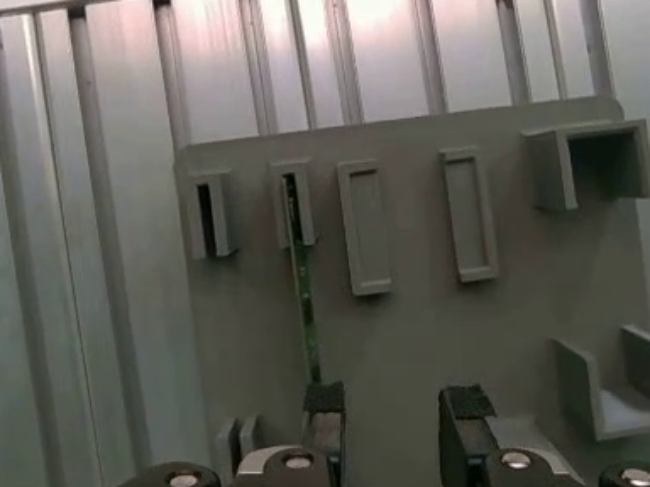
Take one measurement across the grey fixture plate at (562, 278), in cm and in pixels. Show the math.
True size ≈ 20.5 cm
Edge pixels: (202, 364), (648, 302)
Size in pixels = √((648 - 202)² + (364 - 302)²) = 450 px
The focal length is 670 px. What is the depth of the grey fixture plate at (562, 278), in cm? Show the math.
Depth = focal length × true size / size in pixels = 670 × 20.5 / 450 = 30.5 cm
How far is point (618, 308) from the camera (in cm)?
30.6
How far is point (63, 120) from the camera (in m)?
0.31
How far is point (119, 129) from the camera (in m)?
0.31
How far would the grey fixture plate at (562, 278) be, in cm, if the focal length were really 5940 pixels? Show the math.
Depth = focal length × true size / size in pixels = 5940 × 20.5 / 450 = 270.6 cm
